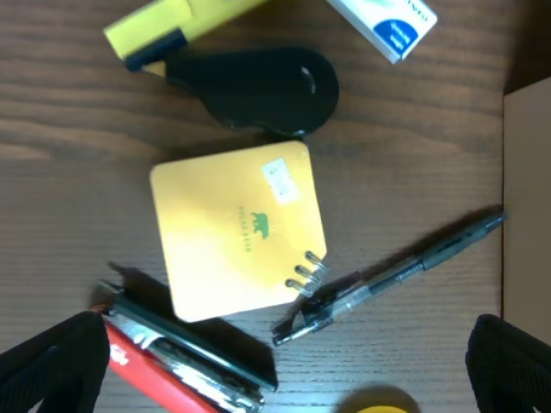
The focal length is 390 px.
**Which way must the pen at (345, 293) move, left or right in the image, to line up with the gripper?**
left

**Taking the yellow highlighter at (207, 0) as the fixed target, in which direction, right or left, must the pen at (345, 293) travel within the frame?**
left

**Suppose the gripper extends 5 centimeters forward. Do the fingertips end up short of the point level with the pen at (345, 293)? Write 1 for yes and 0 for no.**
1

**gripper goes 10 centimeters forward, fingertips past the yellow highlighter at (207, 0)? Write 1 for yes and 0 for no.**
0

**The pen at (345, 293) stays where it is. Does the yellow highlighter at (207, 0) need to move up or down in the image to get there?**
down

